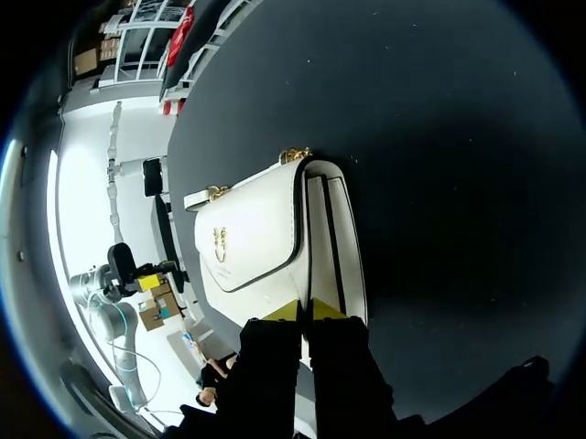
Quick check: how far is the bag seen at (257, 246) from the spot at (241, 71)?
Answer:
Around 23.3cm
How far is the bag seen at (257, 246) from where the picture was taken?
Answer:
Around 12.3cm
What distance separates the spot at (159, 333) from the camera?
Answer:
Around 192.1cm
Can you tell if the spot at (186, 179) is closer to the camera than the spot at (212, 346)?
Answer:
Yes
Does the spot at (341, 95) sit beyond the 6cm mark from the camera?
Answer:
Yes
Tell me whether the spot at (241, 71) is closer to the camera than the spot at (179, 352).
Answer:
Yes
